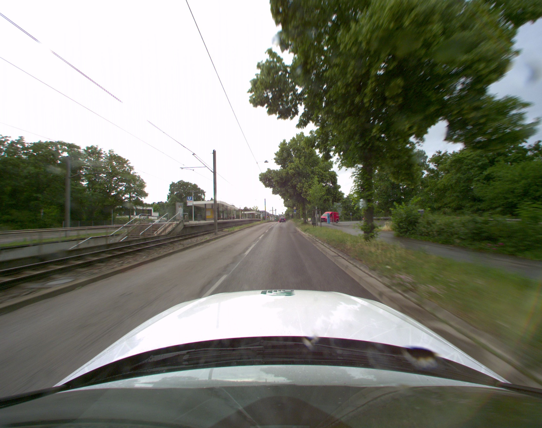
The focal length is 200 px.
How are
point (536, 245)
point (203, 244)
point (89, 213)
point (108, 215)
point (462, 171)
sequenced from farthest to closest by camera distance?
point (108, 215)
point (89, 213)
point (462, 171)
point (203, 244)
point (536, 245)

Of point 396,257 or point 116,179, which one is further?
point 116,179

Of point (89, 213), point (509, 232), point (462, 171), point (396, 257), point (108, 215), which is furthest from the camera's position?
point (108, 215)

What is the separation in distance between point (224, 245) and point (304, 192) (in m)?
16.5

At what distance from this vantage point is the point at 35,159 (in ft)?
91.2

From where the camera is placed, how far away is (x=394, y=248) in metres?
6.77

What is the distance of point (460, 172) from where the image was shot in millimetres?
23078

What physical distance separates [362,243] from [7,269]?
1211 cm

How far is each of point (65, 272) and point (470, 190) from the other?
36514mm

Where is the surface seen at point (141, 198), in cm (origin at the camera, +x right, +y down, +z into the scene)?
(-2705, -284, 4106)

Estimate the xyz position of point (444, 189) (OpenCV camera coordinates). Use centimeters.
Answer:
(2417, -332, 2884)

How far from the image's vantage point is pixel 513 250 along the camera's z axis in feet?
21.1

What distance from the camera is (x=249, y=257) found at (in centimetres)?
764

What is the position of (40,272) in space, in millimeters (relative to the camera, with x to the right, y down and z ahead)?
(-7073, 1777, 6107)

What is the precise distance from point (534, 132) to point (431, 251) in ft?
13.5

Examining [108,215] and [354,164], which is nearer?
[354,164]

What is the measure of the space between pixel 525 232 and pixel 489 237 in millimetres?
1307

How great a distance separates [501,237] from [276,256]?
7.79 m

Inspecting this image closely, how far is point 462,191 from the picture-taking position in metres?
24.4

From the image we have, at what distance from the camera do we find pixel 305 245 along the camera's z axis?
10.6 m

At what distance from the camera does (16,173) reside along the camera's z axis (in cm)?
2692

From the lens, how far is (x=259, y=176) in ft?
95.2

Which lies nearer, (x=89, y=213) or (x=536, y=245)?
(x=536, y=245)
